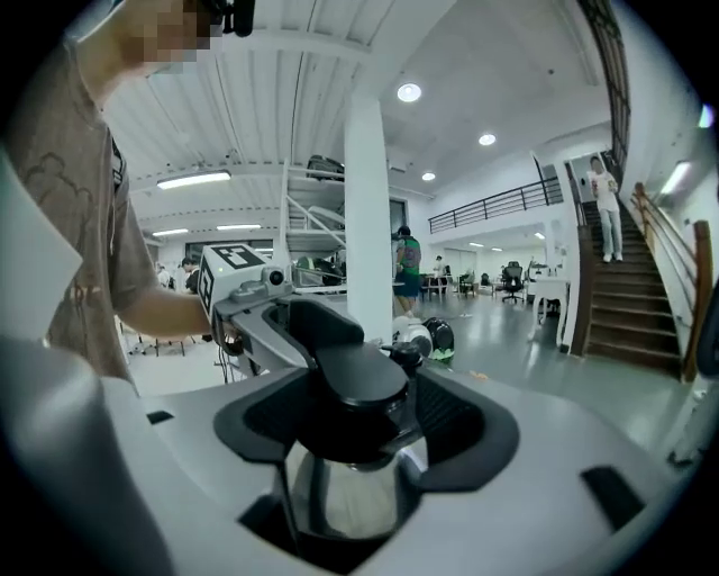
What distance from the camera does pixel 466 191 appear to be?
18.077 ft

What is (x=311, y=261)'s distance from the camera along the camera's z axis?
123.9 centimetres

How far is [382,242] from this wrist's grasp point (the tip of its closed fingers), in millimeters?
1034

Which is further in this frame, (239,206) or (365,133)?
(239,206)

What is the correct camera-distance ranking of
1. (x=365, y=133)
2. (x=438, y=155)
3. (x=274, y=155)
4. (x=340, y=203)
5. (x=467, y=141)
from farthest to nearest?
(x=438, y=155) > (x=467, y=141) > (x=274, y=155) > (x=340, y=203) > (x=365, y=133)

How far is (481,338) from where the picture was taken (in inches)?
73.20

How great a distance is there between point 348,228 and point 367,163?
486mm

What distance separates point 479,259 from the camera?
6070 mm

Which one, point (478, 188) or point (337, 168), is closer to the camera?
point (337, 168)

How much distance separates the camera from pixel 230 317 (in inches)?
5.32

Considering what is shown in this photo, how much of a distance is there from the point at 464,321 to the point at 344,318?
3147mm

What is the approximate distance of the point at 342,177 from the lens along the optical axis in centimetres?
121.6

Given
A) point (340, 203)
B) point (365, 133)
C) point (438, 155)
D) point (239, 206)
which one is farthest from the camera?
point (438, 155)

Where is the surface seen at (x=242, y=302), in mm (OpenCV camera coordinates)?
(-120, 18, 153)

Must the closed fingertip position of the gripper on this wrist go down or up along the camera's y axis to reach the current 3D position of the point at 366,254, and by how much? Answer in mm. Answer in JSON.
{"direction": "up", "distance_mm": 241}

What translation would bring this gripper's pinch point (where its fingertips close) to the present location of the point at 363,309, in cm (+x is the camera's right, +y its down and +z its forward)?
(3.3, 10.7, 95.7)

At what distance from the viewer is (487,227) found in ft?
16.366

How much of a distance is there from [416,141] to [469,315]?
213.23 inches

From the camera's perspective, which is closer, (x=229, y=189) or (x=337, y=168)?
(x=337, y=168)

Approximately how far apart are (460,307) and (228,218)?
6.404 meters

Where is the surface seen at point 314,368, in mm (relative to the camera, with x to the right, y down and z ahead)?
(-31, 57, 106)

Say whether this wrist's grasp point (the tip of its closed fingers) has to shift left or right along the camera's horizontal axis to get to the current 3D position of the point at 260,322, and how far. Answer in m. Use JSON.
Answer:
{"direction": "left", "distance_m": 0.081}

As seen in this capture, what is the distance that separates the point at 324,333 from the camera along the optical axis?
17.6 centimetres

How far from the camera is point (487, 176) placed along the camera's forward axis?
4.657m

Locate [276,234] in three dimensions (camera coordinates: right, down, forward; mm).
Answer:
(-2542, -1548, 4816)

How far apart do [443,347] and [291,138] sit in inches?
114.75

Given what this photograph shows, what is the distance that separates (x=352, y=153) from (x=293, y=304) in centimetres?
126.8
